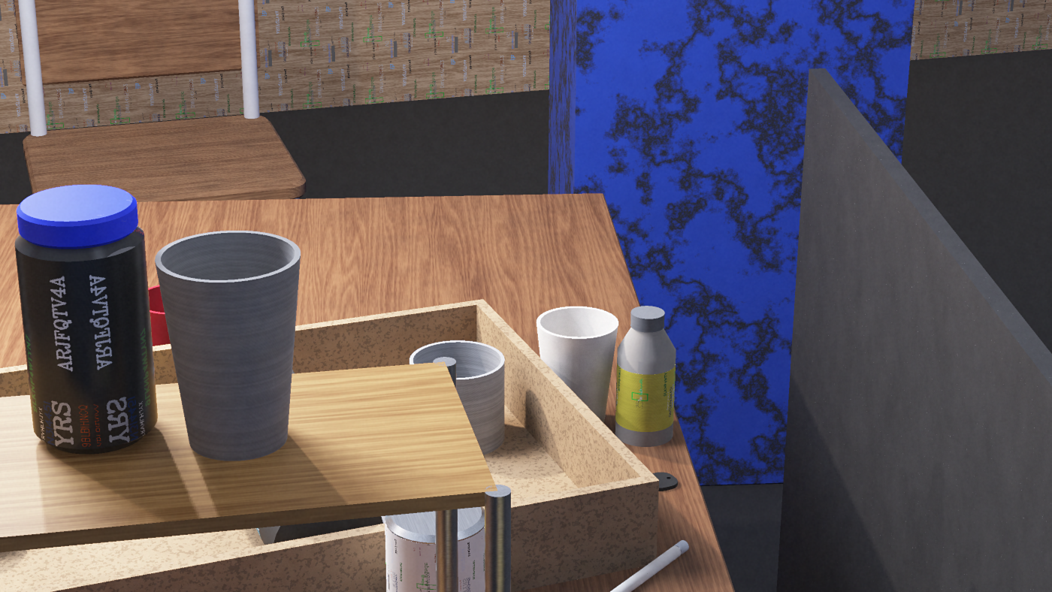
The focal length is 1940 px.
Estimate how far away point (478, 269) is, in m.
2.147
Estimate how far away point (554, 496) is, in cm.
150.1
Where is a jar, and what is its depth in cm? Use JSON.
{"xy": [86, 318], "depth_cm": 99.7}
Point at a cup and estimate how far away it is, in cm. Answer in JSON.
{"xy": [232, 337], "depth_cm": 99.1}
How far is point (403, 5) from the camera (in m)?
5.152
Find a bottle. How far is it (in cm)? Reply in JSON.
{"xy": [645, 381], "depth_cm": 172.1}
